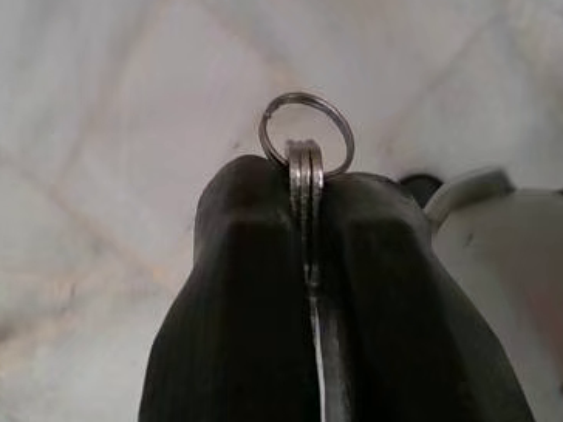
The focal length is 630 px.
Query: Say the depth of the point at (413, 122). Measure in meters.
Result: Approximately 0.622 meters.
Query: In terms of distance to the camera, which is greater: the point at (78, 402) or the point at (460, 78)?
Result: The point at (78, 402) is further away.
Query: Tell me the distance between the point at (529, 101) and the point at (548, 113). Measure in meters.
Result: Somewhere around 0.021 meters.
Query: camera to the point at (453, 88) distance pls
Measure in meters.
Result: Roughly 0.614 meters.
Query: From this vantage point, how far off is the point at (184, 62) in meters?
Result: The camera is 0.636 meters from the point at (184, 62).
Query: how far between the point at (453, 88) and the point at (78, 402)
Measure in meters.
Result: I'd say 0.528 meters.
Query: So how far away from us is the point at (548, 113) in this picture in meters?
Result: The camera is 0.609 meters from the point at (548, 113).
